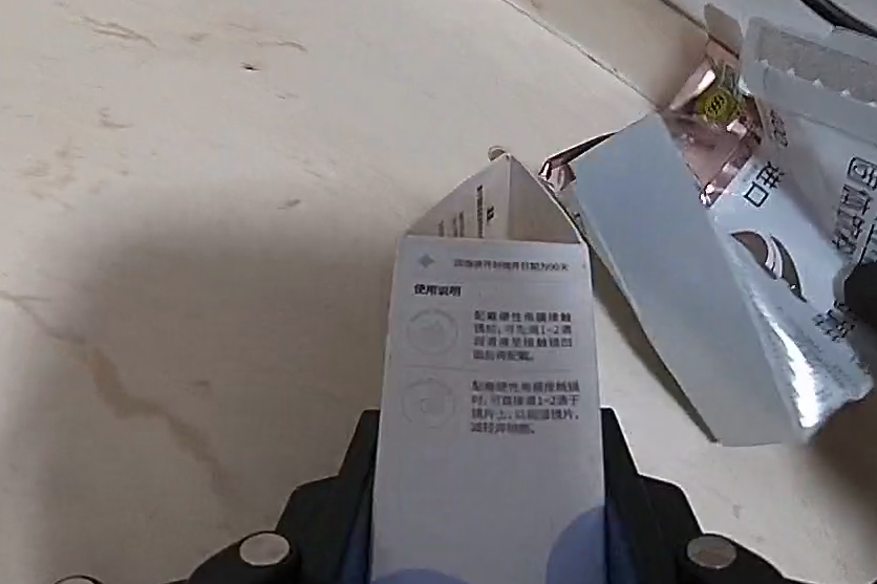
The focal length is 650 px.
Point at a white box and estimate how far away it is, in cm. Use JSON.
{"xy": [488, 577], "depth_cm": 8.5}
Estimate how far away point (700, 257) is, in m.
0.150
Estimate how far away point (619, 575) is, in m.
0.081
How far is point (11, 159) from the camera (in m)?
0.156
